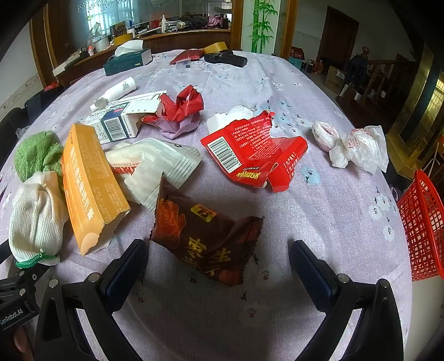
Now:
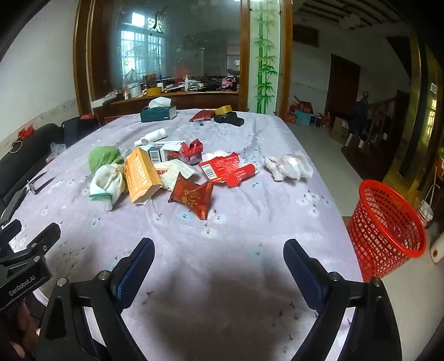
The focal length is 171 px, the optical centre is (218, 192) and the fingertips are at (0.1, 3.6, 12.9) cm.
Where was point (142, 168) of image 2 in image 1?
[80, 175]
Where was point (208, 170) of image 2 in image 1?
[223, 152]
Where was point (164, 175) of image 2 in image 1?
[131, 181]
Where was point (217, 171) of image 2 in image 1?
[239, 151]
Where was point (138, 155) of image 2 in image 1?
[73, 142]
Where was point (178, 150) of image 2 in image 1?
[155, 109]
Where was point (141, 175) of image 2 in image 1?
[81, 192]
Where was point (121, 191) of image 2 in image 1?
[62, 222]
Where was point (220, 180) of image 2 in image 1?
[250, 173]
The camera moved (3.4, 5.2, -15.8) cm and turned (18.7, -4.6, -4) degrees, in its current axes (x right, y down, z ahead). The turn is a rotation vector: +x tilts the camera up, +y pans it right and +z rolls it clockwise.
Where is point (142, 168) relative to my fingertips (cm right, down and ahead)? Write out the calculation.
In image 1: (80, 175)
Lens distortion: large, but it mostly cancels out here
Corrected for the turn = (80, 175) rotated by (-18.7, 4.6, 4) degrees = (99, 222)
Shift in y = 222 - 168 = 54 px
Pixels from centre = 222 - 192 = 30 px
Depth = (focal length × move down - pixels from centre × move ahead) / shift = (171 × 5.2 - 30 × (-15.8)) / 54 = (889.2 - (-474)) / 54 = 1363.2 / 54 = 25.2 cm
Right of the camera ≈ -12.3 cm
Down from the camera ≈ -3.8 cm
From the fingertips = (right, down, depth) - fingertips = (-12.3, -3.8, 25.2) - (0.1, 3.6, 12.9) = (-12.4, -7.4, 12.3) cm
Between the fingers? no
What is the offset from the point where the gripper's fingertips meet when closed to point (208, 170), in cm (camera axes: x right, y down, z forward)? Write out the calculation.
In image 1: (223, 152)
Lens distortion: small
Corrected for the turn = (223, 152) rotated by (-18.7, 4.6, 4) degrees = (237, 209)
Shift in y = 209 - 170 = 39 px
Pixels from centre = 209 - 192 = 17 px
Depth = (focal length × move down - pixels from centre × move ahead) / shift = (171 × 5.2 - 17 × (-15.8)) / 39 = (889.2 - (-268.6)) / 39 = 1157.8 / 39 = 29.7 cm
Right of the camera = (x - centre x) × depth / focal length = (208 - 218) × 29.7 / 171 = -1.7 cm
Down from the camera = (y - centre y) × depth / focal length = (170 - 192) × 29.7 / 171 = -3.8 cm
From the fingertips = (right, down, depth) - fingertips = (-1.7, -3.8, 29.7) - (0.1, 3.6, 12.9) = (-1.8, -7.4, 16.8) cm
Between the fingers? no
